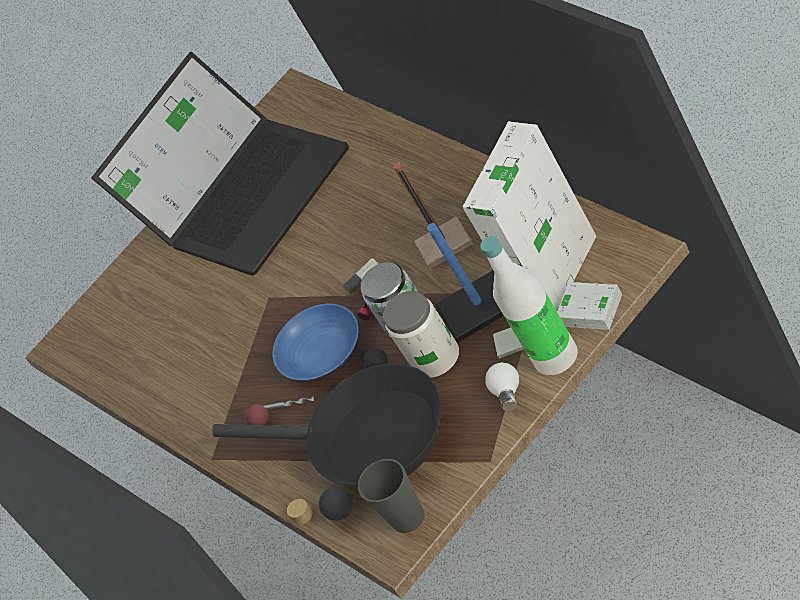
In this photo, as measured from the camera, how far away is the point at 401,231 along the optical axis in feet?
14.324

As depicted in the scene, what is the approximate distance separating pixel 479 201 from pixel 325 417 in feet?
1.574

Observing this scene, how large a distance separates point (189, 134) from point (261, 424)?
0.672m

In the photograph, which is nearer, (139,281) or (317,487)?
(317,487)

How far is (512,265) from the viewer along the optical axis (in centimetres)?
387.7

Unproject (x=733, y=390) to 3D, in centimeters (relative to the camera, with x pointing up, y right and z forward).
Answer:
(-17.1, 63.1, 471.4)

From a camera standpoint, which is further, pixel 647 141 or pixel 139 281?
pixel 139 281

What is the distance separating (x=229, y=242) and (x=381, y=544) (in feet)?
2.574

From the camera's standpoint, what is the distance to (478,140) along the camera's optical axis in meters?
4.595

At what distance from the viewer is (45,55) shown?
20.521ft

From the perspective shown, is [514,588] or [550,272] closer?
[550,272]

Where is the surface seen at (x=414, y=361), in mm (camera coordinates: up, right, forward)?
(-101, 24, 4096)

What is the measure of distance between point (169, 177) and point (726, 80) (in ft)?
4.406

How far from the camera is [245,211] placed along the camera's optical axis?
4535 mm

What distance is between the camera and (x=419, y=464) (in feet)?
13.178

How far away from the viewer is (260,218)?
450.9cm

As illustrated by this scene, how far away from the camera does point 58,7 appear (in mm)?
6355

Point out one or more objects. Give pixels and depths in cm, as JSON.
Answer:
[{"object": "bulb", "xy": [503, 384], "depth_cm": 400.2}, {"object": "ball", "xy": [256, 415], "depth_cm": 418.5}]
